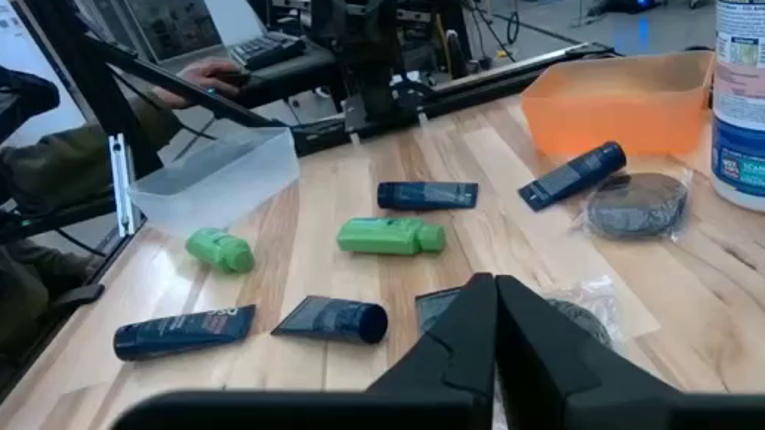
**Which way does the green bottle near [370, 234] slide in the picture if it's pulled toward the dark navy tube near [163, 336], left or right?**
Left

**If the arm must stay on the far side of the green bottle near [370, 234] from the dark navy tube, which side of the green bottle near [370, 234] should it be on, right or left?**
Right

